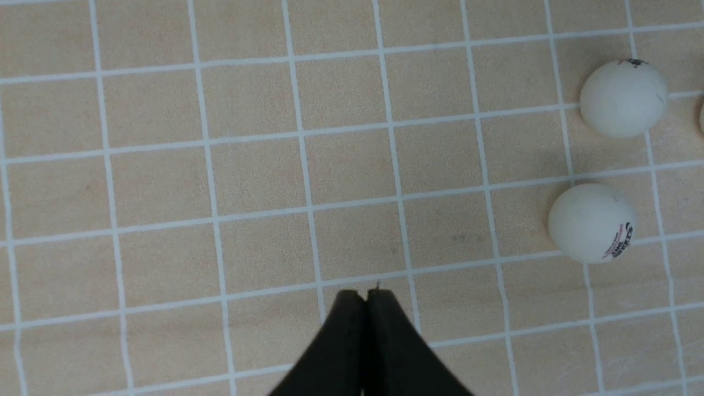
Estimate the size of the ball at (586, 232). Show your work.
True size ≈ 3.8 cm
Endpoints: (573, 259), (609, 187)
Apparent size = sqrt((609 - 573)^2 + (259 - 187)^2) = 80 px
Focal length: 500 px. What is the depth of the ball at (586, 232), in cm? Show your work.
Depth = focal length * true size / apparent size = 500 * 3.8 / 80 = 23.8 cm
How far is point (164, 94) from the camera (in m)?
0.25
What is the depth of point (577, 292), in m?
0.27
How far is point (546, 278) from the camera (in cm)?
26.6
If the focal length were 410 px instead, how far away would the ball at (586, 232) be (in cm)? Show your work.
Depth = focal length * true size / apparent size = 410 * 3.8 / 80 = 19.5 cm
